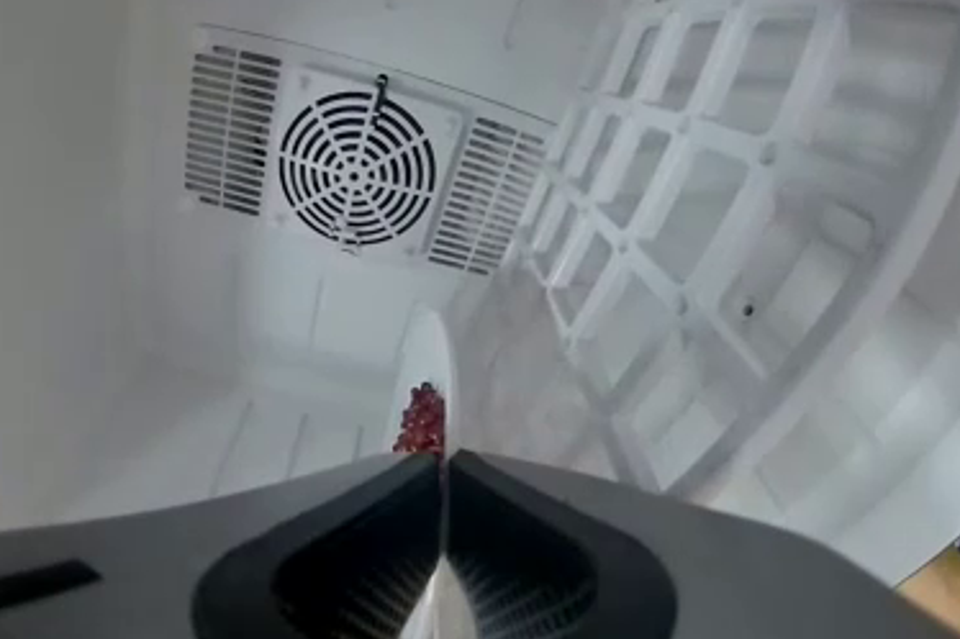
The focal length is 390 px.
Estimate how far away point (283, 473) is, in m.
0.211
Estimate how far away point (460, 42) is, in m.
0.161
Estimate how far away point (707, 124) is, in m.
0.098
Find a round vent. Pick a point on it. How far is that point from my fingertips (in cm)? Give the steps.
Where the fingertips would meet: at (419, 451), depth ≈ 10.7 cm
Round vent: at (358, 157), depth ≈ 18.2 cm
Forward = object depth − fingertip depth = 18.2 − 10.7 = 7.5 cm
Right of the fingertips ≈ -3.4 cm
Down from the fingertips ≈ -10.6 cm
Total distance = √(forward² + right² + down²) = √(7.5² + (-3.4)² + (-10.6)²) = 13.4 cm
